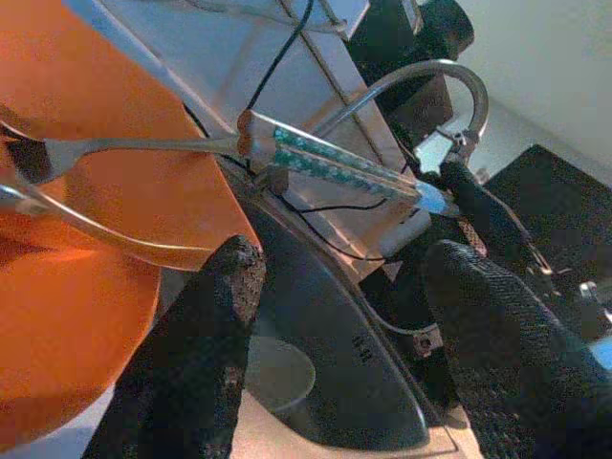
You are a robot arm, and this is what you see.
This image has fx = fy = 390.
For point (402, 396) and point (38, 64), whose distance to the camera is larger? Answer: Point (402, 396)
What's the length of the vector from point (402, 396) to point (409, 138)? (Unit: cm) No need to be exact. Answer: Approximately 45 cm
Camera distance of point (409, 138)? (Unit: cm) No need to be exact. Answer: Approximately 73 cm
Report the depth value at point (212, 227). (Unit: cm) No need to be exact. Answer: Approximately 21 cm
